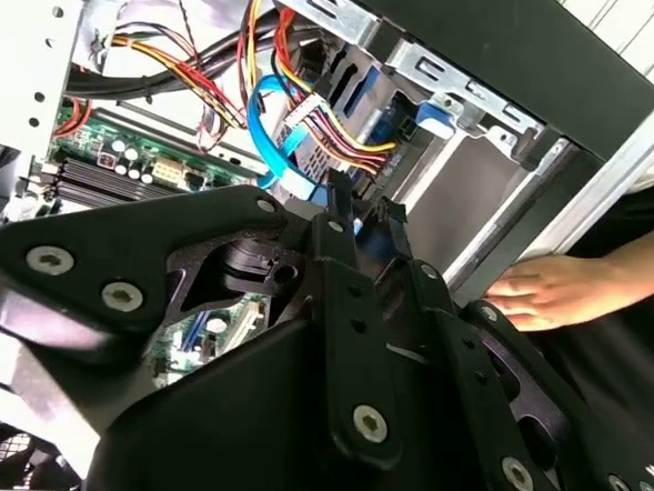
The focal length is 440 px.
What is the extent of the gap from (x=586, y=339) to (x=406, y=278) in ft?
2.059

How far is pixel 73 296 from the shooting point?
6.3cm

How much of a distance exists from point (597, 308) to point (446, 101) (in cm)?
40.8

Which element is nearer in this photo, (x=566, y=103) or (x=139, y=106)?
(x=566, y=103)

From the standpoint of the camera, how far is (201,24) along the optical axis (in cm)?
29.0

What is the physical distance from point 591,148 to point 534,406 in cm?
15.0

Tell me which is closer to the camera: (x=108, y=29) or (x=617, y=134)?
(x=617, y=134)

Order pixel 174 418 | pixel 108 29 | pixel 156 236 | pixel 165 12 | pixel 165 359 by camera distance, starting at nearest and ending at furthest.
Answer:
pixel 174 418
pixel 156 236
pixel 108 29
pixel 165 12
pixel 165 359

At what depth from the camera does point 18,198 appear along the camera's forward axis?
0.338 m

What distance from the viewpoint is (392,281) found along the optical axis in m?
0.131

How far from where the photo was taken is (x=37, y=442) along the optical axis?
342 mm

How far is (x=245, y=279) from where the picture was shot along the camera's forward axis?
0.109 m

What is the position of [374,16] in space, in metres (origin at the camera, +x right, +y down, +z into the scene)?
(0.017, -0.081, 0.152)

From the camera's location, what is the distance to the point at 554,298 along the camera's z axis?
472 millimetres

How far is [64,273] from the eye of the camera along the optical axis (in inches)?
2.60

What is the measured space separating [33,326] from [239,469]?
36mm

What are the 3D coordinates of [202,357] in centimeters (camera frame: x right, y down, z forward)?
(-13.1, 11.8, 46.7)

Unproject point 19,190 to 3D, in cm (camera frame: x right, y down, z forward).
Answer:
(-23.2, -4.2, 33.2)

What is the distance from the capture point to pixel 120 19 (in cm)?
27.5

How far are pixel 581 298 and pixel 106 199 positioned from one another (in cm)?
48.0

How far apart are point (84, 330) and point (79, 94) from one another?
21.0cm

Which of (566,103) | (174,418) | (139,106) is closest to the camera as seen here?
(174,418)
